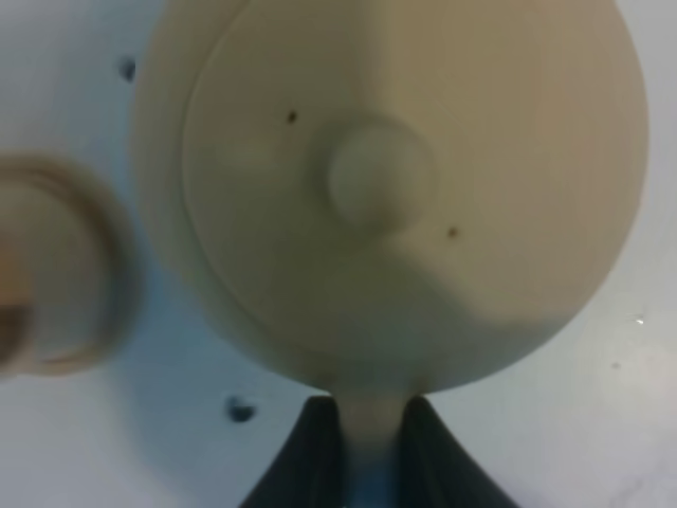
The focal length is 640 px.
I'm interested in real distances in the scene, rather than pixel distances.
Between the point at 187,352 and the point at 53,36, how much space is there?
11.7cm

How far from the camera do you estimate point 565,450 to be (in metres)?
0.220

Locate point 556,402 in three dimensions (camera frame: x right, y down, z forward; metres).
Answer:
(0.075, 0.052, 0.221)

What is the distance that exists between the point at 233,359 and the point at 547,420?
0.111 meters

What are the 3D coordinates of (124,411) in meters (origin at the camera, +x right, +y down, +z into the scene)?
(-0.079, 0.059, 0.240)

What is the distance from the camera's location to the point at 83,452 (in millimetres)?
249

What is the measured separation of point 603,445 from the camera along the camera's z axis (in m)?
0.218

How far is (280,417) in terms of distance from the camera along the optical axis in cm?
22.7

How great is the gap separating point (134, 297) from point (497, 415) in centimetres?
13.2

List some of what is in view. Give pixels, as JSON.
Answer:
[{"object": "brown teapot", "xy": [391, 179]}]

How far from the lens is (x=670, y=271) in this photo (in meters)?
0.204

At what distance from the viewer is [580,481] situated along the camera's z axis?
0.221 meters

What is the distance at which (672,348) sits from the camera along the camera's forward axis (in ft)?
0.682

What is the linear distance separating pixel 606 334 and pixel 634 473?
48 mm

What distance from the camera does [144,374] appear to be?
0.234 m
